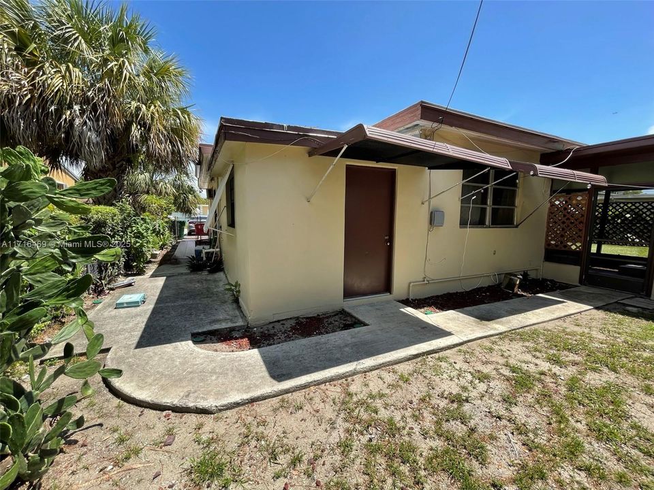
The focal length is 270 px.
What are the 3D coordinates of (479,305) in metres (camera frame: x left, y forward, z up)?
(-3.11, 5.48, -1.25)

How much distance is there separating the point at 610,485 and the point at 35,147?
11.6m

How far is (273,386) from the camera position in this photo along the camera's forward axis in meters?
2.84

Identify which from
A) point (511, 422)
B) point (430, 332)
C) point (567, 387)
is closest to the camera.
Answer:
point (511, 422)

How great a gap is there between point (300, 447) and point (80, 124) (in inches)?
349

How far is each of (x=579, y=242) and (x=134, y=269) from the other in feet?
41.1

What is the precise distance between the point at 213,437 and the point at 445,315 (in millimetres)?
4086

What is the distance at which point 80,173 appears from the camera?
8.72 m

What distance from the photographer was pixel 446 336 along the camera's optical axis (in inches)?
157

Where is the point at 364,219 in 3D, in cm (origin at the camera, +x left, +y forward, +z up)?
(-72, 517, 49)

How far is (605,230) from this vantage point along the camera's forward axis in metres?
7.86

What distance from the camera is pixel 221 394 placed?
2713 mm

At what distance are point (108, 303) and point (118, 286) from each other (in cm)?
124

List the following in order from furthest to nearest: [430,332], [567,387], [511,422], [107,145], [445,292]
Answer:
1. [107,145]
2. [445,292]
3. [430,332]
4. [567,387]
5. [511,422]

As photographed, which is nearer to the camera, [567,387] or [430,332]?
[567,387]

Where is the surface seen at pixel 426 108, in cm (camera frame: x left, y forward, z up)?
(-180, 483, 246)

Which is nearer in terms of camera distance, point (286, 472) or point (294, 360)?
point (286, 472)

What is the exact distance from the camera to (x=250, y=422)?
2453 millimetres

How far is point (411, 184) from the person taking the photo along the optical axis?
5.41 m

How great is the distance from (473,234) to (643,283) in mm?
3994

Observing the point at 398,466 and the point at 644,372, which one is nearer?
the point at 398,466

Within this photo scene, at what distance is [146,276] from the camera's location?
311 inches

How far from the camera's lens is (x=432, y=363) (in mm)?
3414
